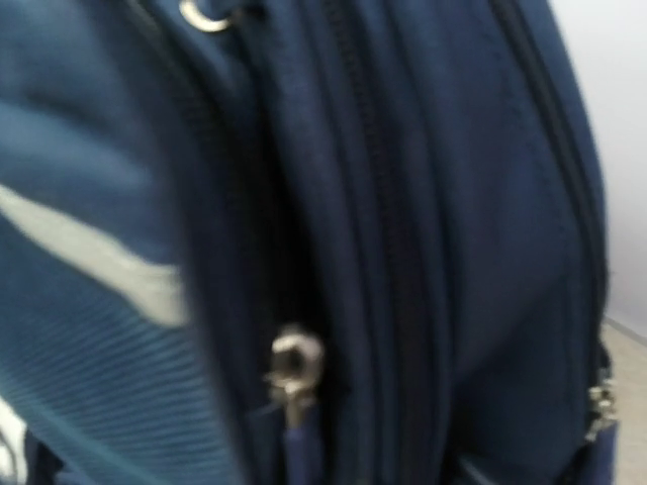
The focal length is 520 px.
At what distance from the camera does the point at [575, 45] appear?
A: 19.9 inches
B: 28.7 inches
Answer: A
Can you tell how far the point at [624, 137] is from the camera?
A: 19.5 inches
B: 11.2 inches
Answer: A
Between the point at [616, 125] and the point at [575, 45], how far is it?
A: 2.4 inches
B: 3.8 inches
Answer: B
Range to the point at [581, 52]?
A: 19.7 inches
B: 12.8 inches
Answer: A
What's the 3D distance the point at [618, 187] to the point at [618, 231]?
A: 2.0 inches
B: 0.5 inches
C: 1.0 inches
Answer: A
